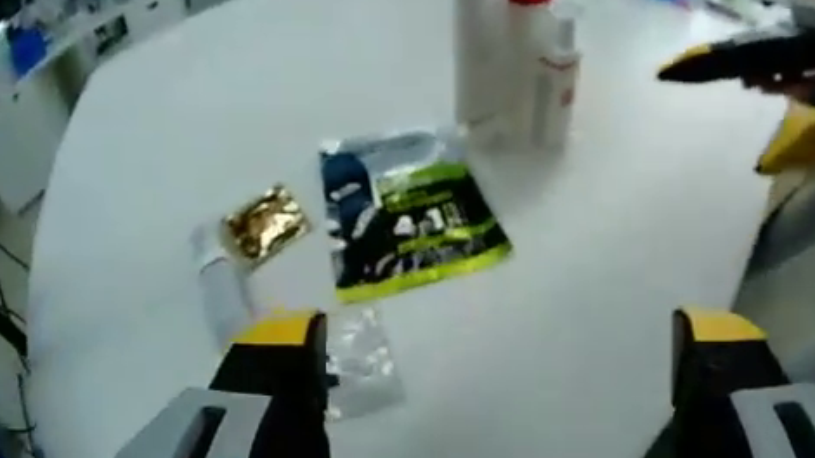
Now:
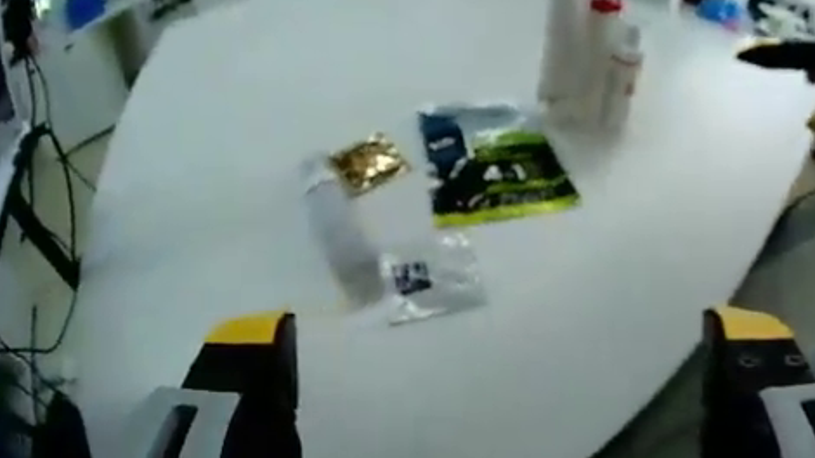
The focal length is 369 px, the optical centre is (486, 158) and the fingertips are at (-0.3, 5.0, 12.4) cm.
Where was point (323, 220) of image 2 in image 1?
[216, 307]
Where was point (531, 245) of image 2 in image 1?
[454, 316]
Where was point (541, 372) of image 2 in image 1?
out of view
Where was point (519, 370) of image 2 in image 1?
out of view
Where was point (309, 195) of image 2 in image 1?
[202, 275]
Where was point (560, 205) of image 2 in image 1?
[488, 260]
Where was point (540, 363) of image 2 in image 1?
out of view
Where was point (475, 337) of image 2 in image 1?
[394, 441]
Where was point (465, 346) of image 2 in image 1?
[384, 451]
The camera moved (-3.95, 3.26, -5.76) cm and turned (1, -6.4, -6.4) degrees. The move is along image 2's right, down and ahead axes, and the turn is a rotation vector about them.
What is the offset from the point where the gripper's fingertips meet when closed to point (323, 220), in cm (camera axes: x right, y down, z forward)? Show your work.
Match in image 1: (216, 307)
Lens distortion: too large to triangulate
Depth by eye ≈ 22.9 cm
Right of the camera ≈ -11.0 cm
Down from the camera ≈ 4.2 cm
Offset = (right, down, depth) − fingertips = (-11.0, 4.2, 22.9) − (-0.3, 5.0, 12.4) = (-10.7, -0.8, 10.5) cm
If I closed now, would that point be between the fingertips? no
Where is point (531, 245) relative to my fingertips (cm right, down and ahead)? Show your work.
Match in image 1: (454, 316)
Lens distortion: too large to triangulate
Depth by eye ≈ 25.9 cm
Right of the camera ≈ 3.2 cm
Down from the camera ≈ 6.3 cm
Offset = (right, down, depth) − fingertips = (3.2, 6.3, 25.9) − (-0.3, 5.0, 12.4) = (3.5, 1.3, 13.5) cm
If I closed now, would that point be between the fingertips? no
